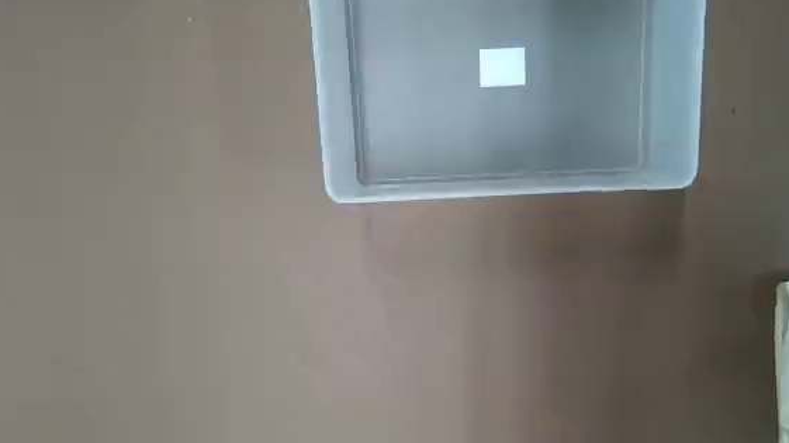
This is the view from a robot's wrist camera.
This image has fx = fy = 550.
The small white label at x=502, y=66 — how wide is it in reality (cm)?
The small white label at x=502, y=66 has a width of 4.5 cm.
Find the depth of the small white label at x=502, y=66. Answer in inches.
Seen from the camera, the small white label at x=502, y=66 lies at a depth of 21.5 in.
